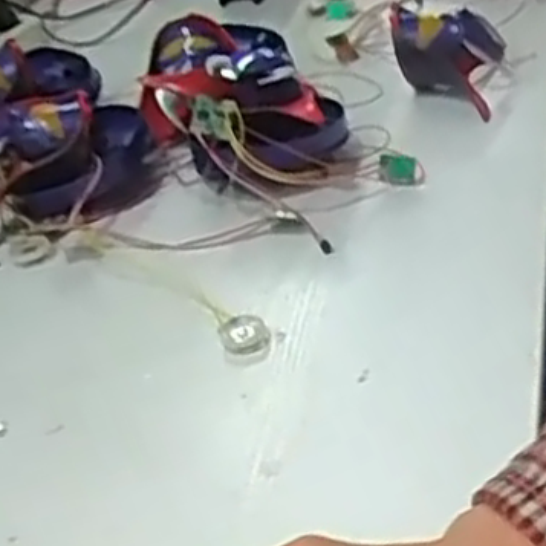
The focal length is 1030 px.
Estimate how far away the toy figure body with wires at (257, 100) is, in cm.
74.9
